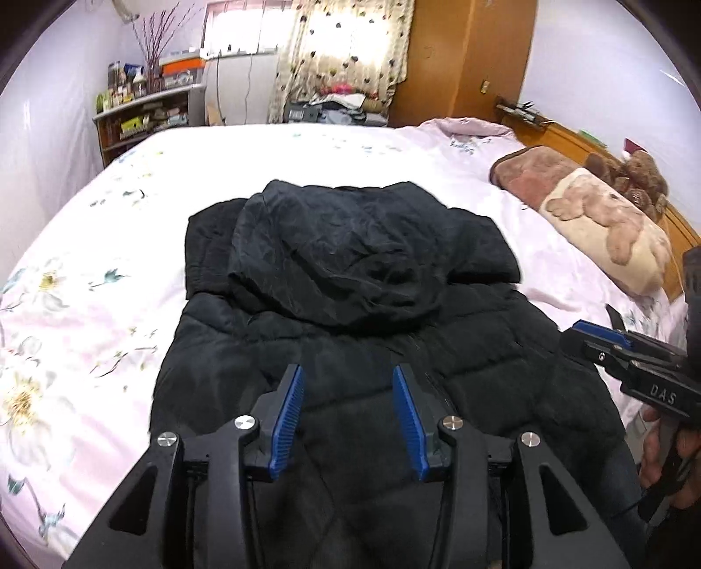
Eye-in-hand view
what depth is the spot at pixel column 433, row 525 at
about 144 millimetres
Tell me the distance between the camera and the spot at pixel column 430, row 237.
about 327 millimetres
Find the real distance, not the image one, between the spot at pixel column 497, row 357 and the spot at pixel column 268, row 221.
about 304 millimetres
Give me the range from the camera to the spot at pixel column 419, row 518.
about 150 millimetres
